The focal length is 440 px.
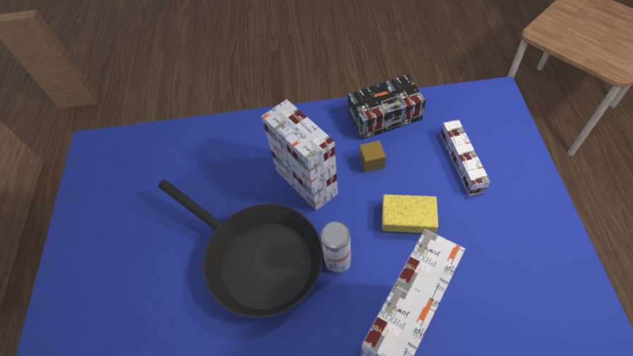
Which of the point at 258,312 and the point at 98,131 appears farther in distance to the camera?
the point at 98,131

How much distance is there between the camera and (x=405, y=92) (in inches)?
41.18

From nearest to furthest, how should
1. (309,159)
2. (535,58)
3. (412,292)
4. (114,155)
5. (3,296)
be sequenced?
(412,292) → (309,159) → (114,155) → (3,296) → (535,58)

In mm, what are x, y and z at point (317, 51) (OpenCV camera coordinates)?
(6, -710, 2473)

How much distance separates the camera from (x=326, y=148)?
826 mm

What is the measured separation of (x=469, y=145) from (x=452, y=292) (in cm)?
32.8

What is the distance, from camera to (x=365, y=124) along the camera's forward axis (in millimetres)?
1022

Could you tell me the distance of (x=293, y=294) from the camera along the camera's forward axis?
2.858ft

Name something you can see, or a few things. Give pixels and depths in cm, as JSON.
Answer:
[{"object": "pan", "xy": [258, 256], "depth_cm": 92.0}, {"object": "box", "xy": [302, 153], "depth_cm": 81.5}]

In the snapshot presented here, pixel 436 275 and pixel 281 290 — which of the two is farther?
pixel 281 290

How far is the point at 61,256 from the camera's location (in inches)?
37.83

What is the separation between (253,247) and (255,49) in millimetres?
1826

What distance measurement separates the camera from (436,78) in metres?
2.30

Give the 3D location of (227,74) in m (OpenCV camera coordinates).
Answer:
(-0.487, -0.569, 2.428)

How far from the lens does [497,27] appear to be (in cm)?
246.6

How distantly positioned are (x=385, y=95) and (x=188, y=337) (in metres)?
0.68

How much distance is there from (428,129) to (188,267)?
635mm

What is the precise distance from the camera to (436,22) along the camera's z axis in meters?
2.52
